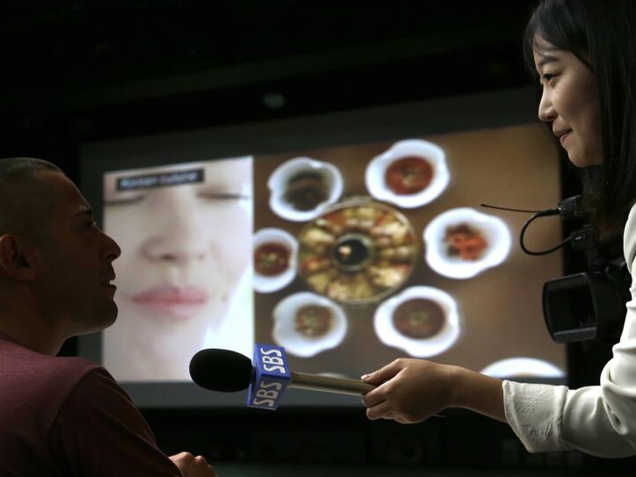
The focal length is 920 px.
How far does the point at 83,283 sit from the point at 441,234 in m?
3.24

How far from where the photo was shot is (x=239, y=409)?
4.67 metres

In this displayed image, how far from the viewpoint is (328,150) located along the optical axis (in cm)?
462

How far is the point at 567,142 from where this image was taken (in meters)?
1.29

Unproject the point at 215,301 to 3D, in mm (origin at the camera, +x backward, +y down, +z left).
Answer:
(-4646, 320, 519)

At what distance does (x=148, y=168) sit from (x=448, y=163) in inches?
63.9

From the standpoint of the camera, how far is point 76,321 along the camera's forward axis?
4.07 feet

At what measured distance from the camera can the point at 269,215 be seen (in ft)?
15.2

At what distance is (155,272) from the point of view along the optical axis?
4.81 m

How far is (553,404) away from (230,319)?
11.6 ft

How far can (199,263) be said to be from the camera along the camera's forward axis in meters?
4.71

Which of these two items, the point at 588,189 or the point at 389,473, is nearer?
the point at 588,189

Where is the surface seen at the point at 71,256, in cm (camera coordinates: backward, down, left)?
(-123, 2, 33)

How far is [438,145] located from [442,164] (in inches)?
3.9

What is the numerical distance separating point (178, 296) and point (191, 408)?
1.90ft

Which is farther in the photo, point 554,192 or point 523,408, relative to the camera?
point 554,192

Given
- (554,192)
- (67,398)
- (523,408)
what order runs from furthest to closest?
(554,192) → (523,408) → (67,398)

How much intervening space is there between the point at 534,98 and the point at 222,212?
160cm

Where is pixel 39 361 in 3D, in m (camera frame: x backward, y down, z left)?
(-1.01, 0.14, 0.31)

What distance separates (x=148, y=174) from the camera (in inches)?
194

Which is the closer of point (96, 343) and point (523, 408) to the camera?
point (523, 408)

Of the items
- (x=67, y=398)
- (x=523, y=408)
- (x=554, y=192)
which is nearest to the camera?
(x=67, y=398)

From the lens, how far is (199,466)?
3.93 feet
